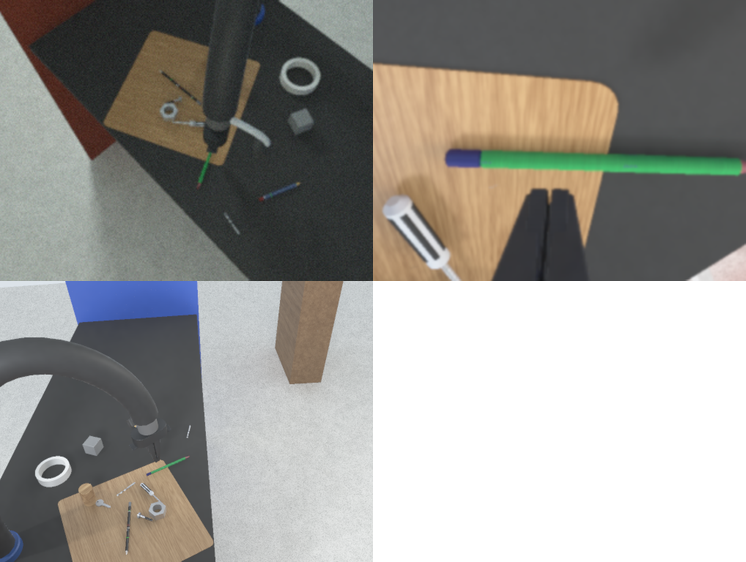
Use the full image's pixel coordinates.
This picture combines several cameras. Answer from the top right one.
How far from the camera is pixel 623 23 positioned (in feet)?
0.351

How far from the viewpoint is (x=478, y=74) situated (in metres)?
0.118

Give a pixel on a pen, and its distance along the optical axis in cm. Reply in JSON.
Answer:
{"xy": [596, 162], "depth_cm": 13.8}

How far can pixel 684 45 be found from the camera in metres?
0.112

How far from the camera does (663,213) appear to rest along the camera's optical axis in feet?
0.571

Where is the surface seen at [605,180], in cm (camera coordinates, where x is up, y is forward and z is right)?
(-1.8, 15.6, 2.2)

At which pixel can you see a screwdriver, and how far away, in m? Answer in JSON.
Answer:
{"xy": [421, 236], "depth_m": 0.162}

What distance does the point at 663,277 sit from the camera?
219mm

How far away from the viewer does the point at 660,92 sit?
12.4 cm

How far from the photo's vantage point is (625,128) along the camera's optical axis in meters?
0.136

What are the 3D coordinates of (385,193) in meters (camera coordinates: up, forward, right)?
(-0.023, 0.158, -0.076)

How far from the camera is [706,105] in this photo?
0.422ft
